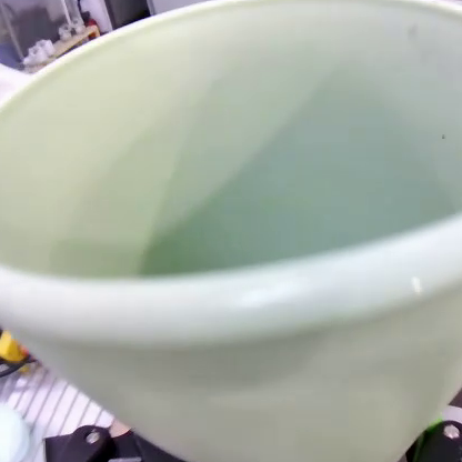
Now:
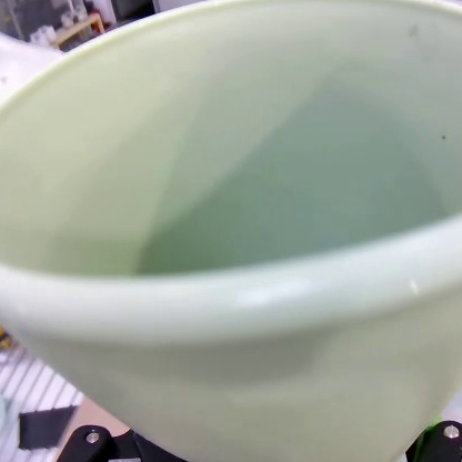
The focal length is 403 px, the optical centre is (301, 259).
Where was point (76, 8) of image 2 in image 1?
[73, 20]
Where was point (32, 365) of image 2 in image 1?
[53, 389]
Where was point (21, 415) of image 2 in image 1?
[45, 440]
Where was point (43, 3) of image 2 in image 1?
[40, 15]
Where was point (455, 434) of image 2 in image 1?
on the gripper
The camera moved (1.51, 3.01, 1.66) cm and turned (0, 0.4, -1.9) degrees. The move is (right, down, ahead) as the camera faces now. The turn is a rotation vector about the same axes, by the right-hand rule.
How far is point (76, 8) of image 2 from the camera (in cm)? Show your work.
In image 1: (73, 20)
Lens distortion: too large to triangulate
Depth by eye ≈ 235.1 cm
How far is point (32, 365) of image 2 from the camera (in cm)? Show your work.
In image 1: (53, 389)
Lens distortion: too large to triangulate
Depth by eye ≈ 55.9 cm
